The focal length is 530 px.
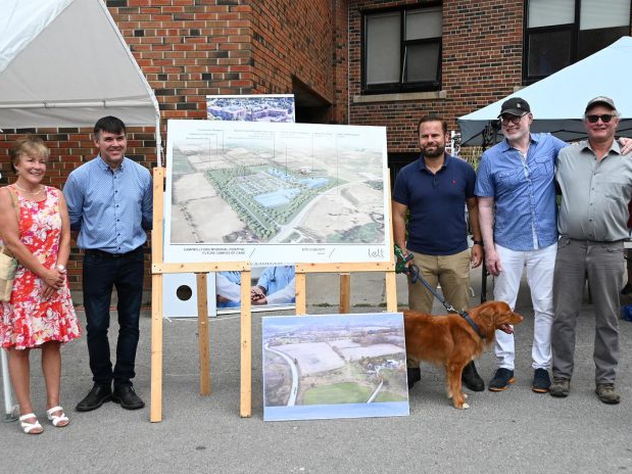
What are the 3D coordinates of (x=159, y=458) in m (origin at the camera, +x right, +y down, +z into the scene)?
(-0.91, 1.29, 3.09)

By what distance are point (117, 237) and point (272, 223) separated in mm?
1074

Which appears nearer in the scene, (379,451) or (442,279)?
(379,451)

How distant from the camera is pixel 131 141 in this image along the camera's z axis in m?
6.57

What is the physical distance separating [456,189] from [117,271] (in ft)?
8.24

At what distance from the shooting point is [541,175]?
153 inches

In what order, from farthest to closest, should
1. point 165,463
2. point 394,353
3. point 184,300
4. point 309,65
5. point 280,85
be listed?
point 309,65, point 280,85, point 184,300, point 394,353, point 165,463

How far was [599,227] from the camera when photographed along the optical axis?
3679 mm

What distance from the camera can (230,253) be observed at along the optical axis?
3.66 m

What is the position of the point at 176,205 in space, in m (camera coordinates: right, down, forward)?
(-0.96, -0.21, 3.67)

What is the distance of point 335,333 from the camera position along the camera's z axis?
363 centimetres

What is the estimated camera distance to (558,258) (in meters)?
3.91

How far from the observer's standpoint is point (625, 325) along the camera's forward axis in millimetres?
5770

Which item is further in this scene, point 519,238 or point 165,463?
point 519,238

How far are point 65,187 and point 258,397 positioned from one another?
6.74 feet

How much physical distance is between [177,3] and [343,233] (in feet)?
13.8

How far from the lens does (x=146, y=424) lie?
139 inches

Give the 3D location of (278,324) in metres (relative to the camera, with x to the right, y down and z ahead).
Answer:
(-0.26, 0.59, 3.60)

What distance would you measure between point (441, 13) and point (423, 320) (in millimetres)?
9113

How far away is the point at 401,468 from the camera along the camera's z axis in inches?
116

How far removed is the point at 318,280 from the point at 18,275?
195 inches

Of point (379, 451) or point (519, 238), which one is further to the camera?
point (519, 238)

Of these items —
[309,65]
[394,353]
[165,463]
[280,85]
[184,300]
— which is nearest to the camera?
[165,463]
